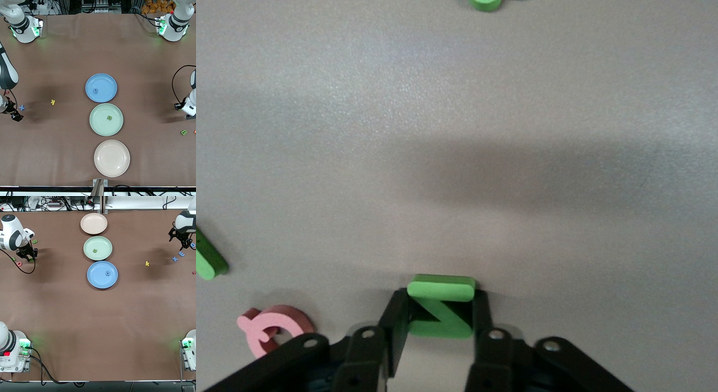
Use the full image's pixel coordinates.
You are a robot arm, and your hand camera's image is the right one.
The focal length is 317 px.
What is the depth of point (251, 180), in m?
0.150
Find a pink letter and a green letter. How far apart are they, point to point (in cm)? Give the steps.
Pink letter: pixel (273, 330), depth ≈ 16.3 cm
Green letter: pixel (440, 306), depth ≈ 14.9 cm
Gap across the image ≈ 9.0 cm
Depth gap = 16.3 - 14.9 = 1.4 cm
Distance = √(gap across the image² + depth gap²) = √(9.0² + 1.4²) = 9.1 cm
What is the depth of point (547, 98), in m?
0.135
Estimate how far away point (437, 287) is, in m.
0.147
